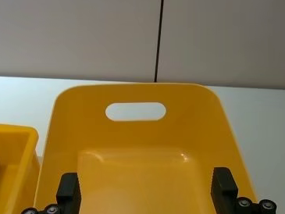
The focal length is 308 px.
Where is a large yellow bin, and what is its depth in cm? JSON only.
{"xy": [133, 166], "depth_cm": 45.0}
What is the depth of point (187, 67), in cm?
56.6
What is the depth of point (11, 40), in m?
0.54
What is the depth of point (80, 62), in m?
0.56
